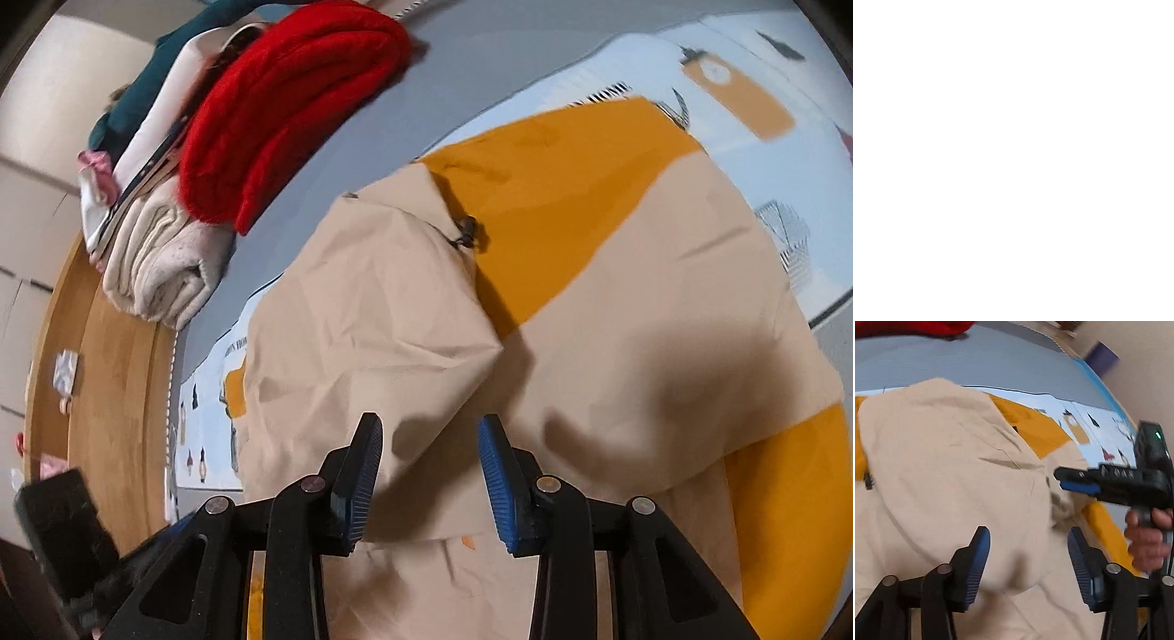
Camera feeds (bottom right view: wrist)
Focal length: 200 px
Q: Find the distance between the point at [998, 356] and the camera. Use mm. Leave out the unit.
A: 574
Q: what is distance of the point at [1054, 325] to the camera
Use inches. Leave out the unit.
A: 39.3
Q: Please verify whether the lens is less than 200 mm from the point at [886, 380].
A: No
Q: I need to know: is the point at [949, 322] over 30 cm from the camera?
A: Yes
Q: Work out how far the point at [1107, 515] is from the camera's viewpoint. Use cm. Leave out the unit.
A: 41.6
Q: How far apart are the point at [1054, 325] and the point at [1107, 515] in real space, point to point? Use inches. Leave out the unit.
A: 49.9
